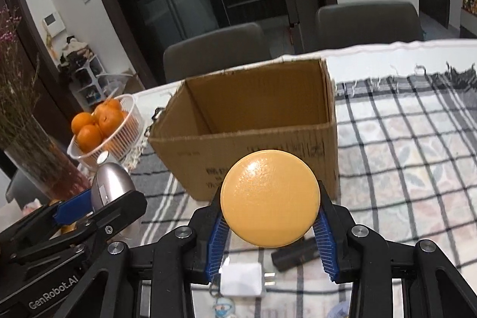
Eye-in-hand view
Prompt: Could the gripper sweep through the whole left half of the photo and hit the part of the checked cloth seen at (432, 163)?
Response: No

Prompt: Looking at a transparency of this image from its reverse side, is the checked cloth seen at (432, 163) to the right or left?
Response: Left

